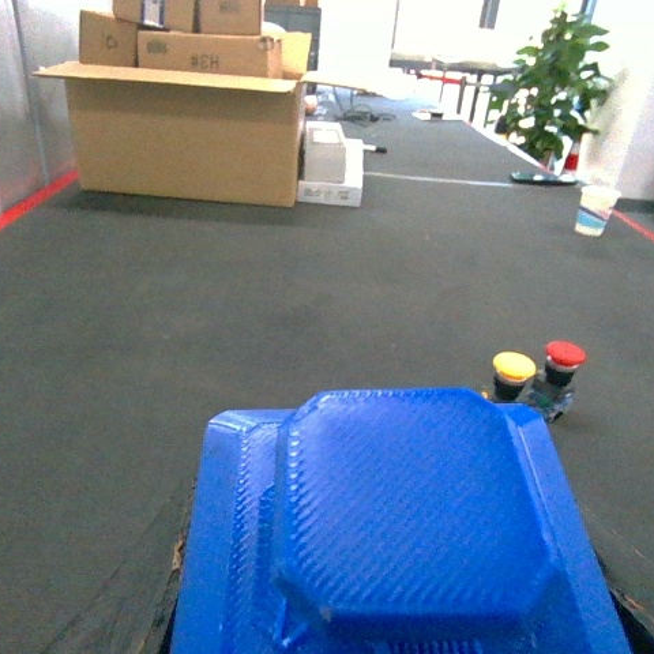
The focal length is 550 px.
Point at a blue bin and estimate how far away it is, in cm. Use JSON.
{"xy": [369, 521], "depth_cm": 6.5}
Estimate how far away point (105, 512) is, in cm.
44.2
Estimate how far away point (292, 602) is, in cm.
6.1
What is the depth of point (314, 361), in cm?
65.4
